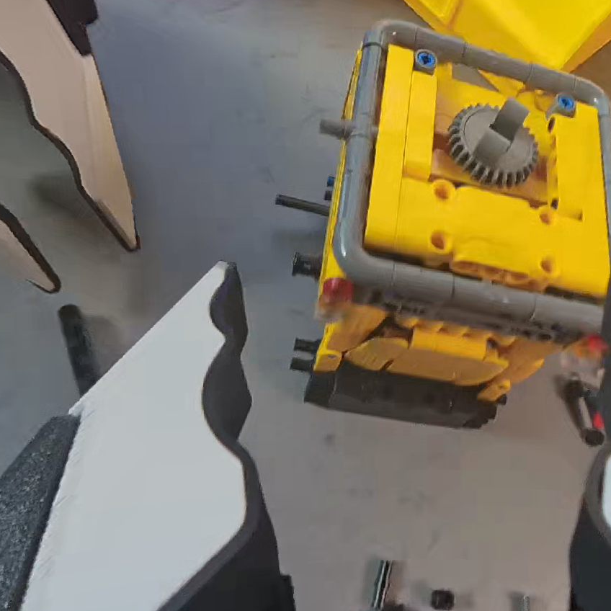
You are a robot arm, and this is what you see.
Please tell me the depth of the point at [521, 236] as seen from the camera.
Its depth is about 154 mm.
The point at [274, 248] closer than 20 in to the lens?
Yes
